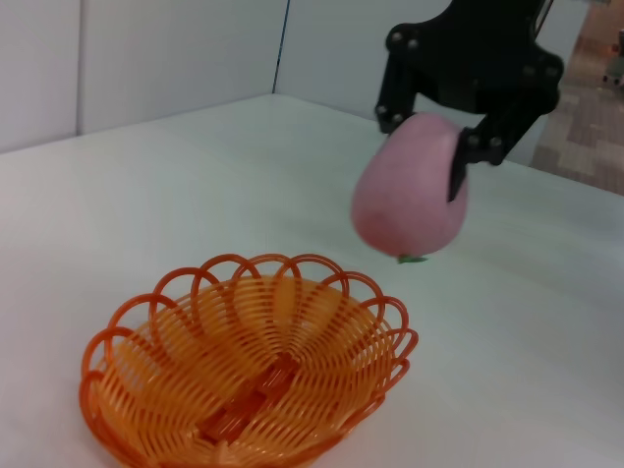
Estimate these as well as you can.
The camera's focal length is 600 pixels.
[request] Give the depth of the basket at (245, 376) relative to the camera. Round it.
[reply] 29 cm.
